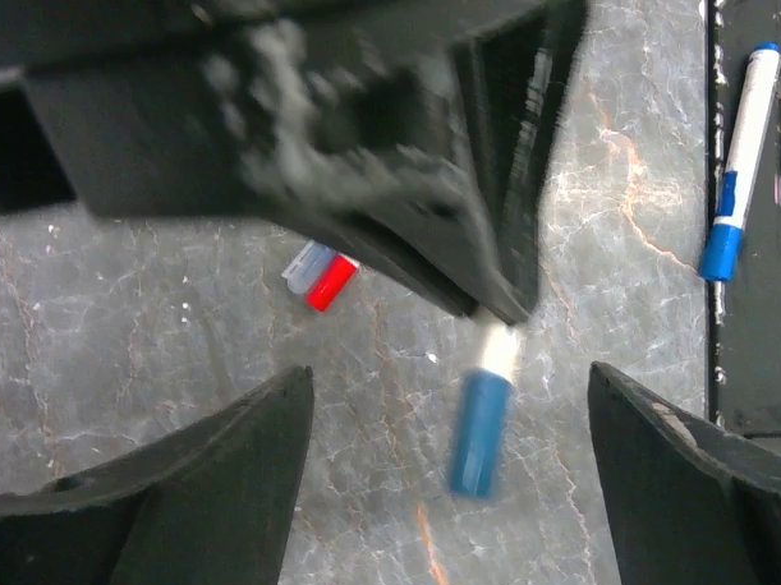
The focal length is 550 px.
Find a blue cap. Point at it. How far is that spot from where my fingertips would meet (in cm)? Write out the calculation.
Where the fingertips would meet: pixel (448, 377), depth ~ 14.9 cm
Blue cap: pixel (724, 243), depth ~ 31.1 cm
Forward = object depth - fingertip depth = 31.1 - 14.9 = 16.2 cm
Right of the fingertips ~ 15.3 cm
Down from the fingertips ~ -5.5 cm
Straight-line distance = sqrt(forward**2 + right**2 + down**2) = sqrt(16.2**2 + 15.3**2 + (-5.5)**2) = 23.0 cm
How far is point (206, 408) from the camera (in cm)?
28.6
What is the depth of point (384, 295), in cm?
30.0
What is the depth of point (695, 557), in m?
0.081
